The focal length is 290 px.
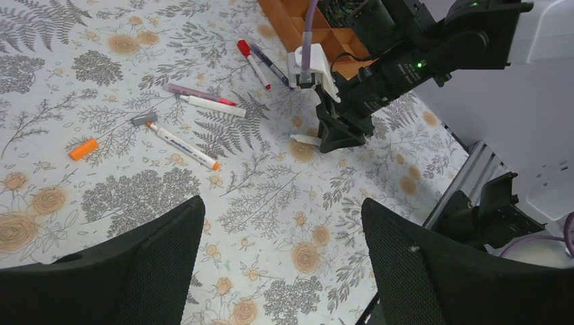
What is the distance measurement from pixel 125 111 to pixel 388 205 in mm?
430

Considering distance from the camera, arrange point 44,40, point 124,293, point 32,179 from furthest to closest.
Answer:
point 44,40, point 32,179, point 124,293

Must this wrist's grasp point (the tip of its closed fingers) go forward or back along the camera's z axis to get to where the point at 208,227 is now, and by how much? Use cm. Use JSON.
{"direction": "forward", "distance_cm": 21.7}

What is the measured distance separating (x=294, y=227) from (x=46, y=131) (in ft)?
1.084

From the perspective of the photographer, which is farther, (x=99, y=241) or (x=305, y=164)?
(x=305, y=164)

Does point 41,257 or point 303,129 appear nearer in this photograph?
point 41,257

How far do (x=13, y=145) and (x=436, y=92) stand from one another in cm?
78.2

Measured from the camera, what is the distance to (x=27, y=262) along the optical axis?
11.12 inches

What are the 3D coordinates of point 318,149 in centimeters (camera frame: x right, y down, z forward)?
(5.0, -2.6, 49.3)

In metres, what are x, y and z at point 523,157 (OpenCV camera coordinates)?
(0.554, -0.019, 0.678)

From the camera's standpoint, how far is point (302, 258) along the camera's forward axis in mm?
397

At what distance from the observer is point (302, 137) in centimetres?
48.2

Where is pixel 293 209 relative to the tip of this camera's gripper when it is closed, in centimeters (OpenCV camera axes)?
(0.9, 4.5, 27.5)

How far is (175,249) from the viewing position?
109 mm

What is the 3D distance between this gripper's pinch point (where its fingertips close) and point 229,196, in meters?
0.258

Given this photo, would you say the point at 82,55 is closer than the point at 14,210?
No

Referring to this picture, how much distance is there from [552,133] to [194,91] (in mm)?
735

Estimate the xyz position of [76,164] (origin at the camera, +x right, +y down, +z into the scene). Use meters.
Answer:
(-0.248, -0.002, 0.338)

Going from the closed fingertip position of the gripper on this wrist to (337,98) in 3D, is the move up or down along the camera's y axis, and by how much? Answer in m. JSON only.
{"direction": "up", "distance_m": 0.105}

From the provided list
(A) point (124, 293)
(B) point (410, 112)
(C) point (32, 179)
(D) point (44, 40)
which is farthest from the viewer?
(B) point (410, 112)

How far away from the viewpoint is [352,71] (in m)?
0.587

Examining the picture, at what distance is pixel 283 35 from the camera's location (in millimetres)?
571

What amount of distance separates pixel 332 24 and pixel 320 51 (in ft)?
0.968

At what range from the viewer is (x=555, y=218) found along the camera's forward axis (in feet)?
1.233

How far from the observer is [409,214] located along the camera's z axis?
512mm

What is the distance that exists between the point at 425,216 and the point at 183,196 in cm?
41.5

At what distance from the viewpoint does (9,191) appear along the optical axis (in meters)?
0.301
